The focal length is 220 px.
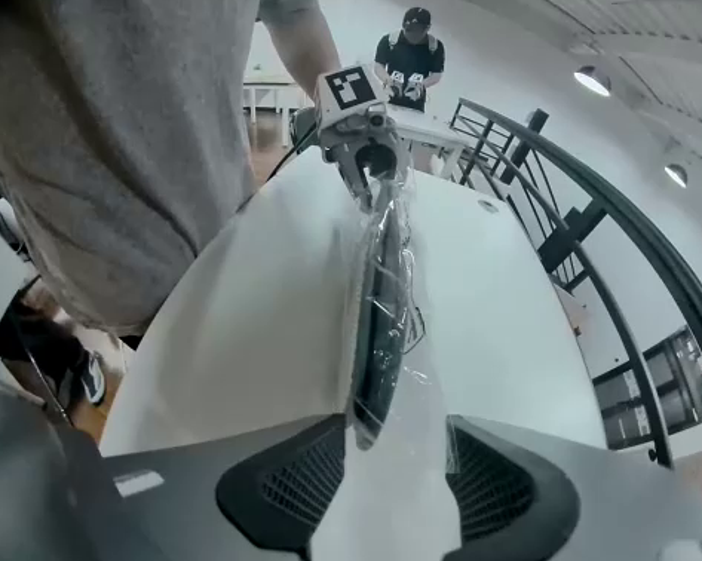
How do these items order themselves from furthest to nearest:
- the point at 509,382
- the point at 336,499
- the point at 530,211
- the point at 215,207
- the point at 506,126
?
the point at 530,211, the point at 506,126, the point at 215,207, the point at 509,382, the point at 336,499

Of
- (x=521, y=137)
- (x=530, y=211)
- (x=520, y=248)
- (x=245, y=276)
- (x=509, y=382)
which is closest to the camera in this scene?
(x=509, y=382)

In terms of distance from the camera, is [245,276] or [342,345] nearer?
[342,345]

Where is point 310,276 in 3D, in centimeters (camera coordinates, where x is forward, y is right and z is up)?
(28.2, -5.0, 0.5)

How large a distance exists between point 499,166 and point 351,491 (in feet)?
13.291

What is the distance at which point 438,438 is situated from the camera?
0.164 meters

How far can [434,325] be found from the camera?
249 millimetres

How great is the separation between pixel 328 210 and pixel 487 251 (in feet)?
0.988

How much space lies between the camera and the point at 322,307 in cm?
25.3

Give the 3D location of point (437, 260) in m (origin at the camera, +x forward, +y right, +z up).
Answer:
(0.333, 0.134, 0.034)

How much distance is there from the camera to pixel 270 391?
0.612 feet

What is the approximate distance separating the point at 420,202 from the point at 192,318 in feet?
1.464

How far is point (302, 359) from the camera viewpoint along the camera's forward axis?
210 mm

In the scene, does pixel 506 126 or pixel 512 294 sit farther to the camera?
pixel 506 126

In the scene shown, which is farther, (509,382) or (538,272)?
(538,272)

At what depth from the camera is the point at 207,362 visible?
19.7cm

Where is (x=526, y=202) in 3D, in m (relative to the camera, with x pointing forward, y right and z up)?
(3.169, 3.042, 1.507)

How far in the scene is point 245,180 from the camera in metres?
0.374

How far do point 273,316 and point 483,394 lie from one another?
0.244 meters

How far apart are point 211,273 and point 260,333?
112 millimetres

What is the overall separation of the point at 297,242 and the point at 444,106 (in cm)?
418.4

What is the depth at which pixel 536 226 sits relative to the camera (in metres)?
3.317

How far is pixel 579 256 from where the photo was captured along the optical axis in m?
0.502
